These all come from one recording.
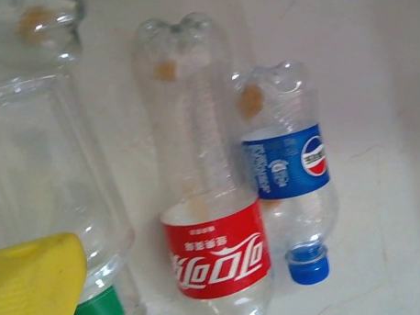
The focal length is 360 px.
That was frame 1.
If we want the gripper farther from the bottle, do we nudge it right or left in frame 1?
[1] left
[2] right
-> 1
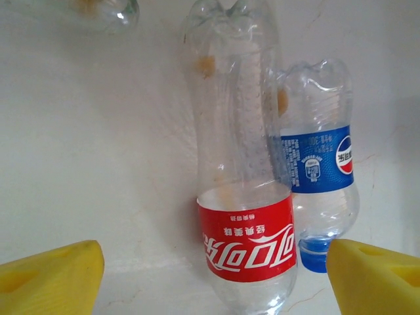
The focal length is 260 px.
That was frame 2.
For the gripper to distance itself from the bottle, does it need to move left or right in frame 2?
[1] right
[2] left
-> 2
